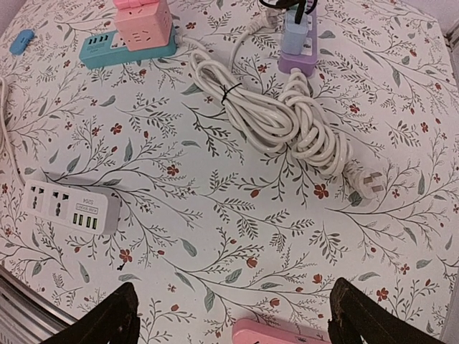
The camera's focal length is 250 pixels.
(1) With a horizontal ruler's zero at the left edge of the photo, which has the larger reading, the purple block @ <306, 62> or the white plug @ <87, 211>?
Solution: the purple block
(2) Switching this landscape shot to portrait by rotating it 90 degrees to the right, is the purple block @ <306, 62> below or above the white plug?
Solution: below
